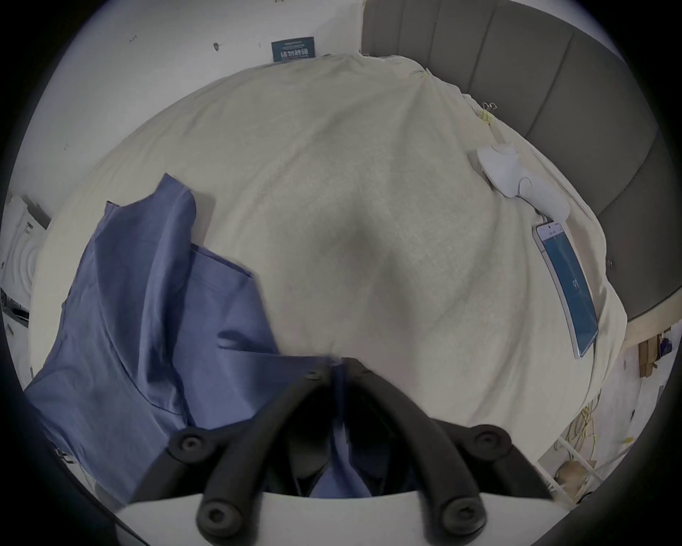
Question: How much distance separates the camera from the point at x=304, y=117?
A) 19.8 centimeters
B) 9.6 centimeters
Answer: A

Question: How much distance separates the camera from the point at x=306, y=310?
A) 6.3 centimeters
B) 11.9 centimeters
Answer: B

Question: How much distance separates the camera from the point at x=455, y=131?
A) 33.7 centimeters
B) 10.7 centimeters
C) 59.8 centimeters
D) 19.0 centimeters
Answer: D

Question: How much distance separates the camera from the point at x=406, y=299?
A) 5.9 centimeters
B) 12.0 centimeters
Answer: B

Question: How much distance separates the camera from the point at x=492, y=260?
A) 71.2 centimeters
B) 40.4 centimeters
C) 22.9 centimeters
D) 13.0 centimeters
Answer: D

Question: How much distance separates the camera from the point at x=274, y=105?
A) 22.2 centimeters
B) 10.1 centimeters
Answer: A

